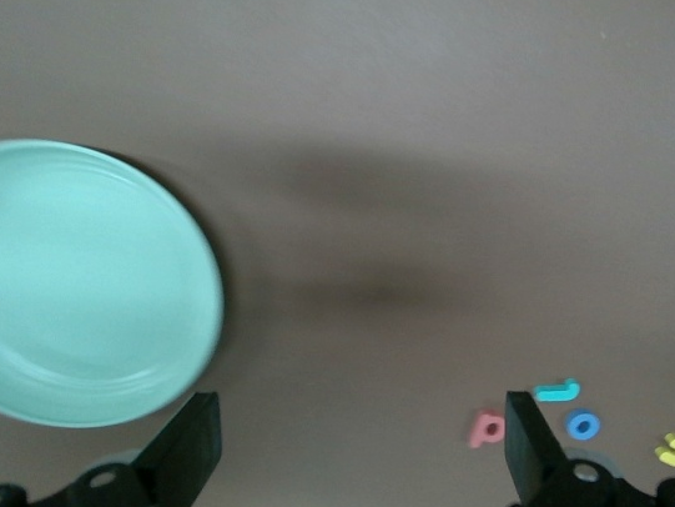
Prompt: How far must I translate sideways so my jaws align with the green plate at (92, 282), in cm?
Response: Roughly 19.8 cm left.

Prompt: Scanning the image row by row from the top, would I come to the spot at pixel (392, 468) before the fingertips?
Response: No.

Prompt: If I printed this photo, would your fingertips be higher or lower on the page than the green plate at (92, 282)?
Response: In the photo, the fingertips appear lower than the green plate at (92, 282).

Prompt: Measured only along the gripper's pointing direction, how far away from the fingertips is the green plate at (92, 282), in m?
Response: The green plate at (92, 282): 0.167 m.

